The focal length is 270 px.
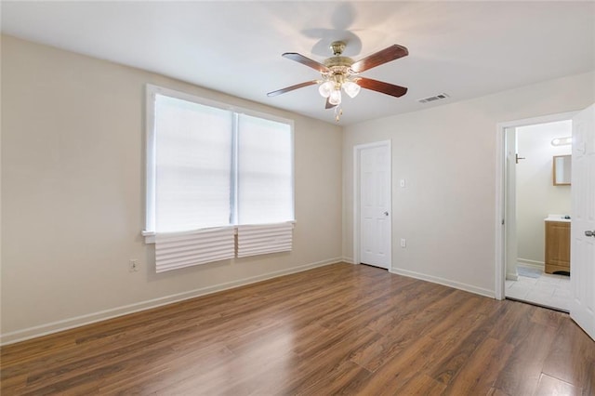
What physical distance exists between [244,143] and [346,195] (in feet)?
7.78

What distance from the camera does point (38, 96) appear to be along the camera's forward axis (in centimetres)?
244

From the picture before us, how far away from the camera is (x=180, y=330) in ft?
8.43

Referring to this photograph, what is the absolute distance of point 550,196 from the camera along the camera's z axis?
4.71m

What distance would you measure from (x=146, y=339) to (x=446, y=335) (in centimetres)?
270

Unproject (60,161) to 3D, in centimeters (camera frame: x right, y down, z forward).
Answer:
(-221, -34, 254)

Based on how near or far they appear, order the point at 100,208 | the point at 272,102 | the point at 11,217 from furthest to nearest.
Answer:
1. the point at 272,102
2. the point at 100,208
3. the point at 11,217

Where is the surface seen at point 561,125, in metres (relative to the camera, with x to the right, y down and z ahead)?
(4.50, -1.25, 4.63)

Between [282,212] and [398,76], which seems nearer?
[398,76]

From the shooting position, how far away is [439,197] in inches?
157

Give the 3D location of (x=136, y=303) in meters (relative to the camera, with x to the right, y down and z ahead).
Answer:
(-1.75, 1.15, 2.95)

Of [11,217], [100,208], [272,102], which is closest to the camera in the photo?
[11,217]

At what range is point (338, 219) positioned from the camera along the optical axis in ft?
17.3

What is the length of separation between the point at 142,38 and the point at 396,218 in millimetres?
4062

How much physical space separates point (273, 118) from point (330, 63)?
1.94 meters

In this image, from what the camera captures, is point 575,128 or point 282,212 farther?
point 282,212

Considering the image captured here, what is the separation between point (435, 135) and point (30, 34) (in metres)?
4.67

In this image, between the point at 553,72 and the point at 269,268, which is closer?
the point at 553,72

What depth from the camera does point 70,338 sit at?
2.40 meters

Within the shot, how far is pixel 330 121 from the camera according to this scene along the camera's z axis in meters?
4.91

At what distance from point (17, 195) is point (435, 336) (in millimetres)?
3879

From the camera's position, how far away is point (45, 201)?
8.09 feet

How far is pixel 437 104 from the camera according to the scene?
12.8 feet
